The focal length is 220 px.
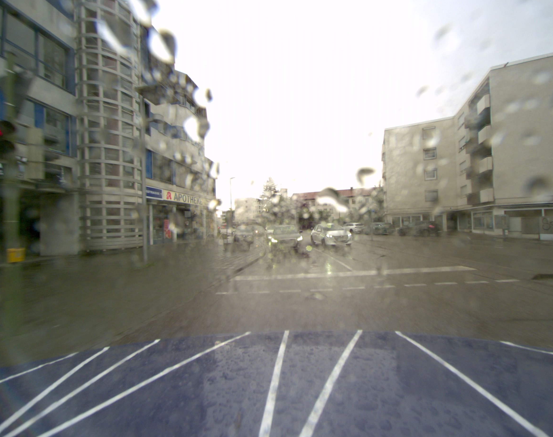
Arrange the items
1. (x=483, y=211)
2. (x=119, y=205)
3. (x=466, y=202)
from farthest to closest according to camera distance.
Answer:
(x=466, y=202) → (x=483, y=211) → (x=119, y=205)

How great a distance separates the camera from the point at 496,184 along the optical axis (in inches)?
695

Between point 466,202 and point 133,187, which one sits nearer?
point 133,187

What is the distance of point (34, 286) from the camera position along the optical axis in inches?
246

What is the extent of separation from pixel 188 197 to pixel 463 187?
3057 cm

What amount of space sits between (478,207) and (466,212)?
13.3 feet

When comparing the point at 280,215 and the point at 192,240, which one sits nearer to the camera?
the point at 192,240

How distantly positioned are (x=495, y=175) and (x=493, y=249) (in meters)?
11.3

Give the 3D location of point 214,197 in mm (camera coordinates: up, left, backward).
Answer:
(2487, 7188, -25715)

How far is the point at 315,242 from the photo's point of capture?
1463cm

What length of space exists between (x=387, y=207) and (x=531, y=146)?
17548 mm

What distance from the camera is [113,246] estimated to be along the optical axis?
37.1 feet

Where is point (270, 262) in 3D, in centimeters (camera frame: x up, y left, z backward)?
(-192, 22, -928)

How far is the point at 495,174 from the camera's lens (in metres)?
17.7

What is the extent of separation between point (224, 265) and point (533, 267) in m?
9.94

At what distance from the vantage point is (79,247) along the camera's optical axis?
11.3 meters

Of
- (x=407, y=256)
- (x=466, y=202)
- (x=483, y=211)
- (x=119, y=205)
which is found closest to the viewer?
(x=407, y=256)

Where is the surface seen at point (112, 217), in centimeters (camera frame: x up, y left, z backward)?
(4, 891, -1229)

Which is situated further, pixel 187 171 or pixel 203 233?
pixel 203 233

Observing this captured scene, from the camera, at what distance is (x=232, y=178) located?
30731mm

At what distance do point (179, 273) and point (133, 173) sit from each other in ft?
31.8

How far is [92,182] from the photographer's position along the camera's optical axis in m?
12.0

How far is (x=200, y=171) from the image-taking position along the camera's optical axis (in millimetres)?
23014
